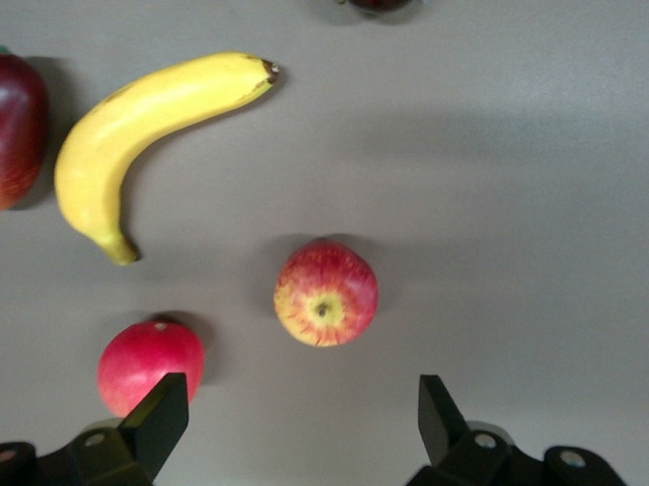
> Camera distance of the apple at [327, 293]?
26.2 centimeters
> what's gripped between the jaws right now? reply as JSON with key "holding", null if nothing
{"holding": null}
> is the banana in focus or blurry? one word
focus
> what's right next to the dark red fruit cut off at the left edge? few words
a yellow banana
